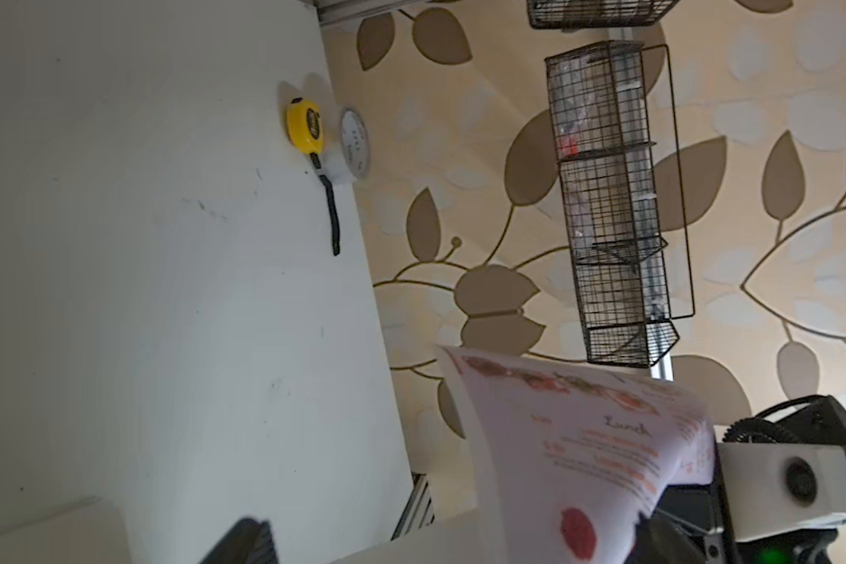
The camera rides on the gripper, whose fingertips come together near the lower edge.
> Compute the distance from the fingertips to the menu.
0.129 meters
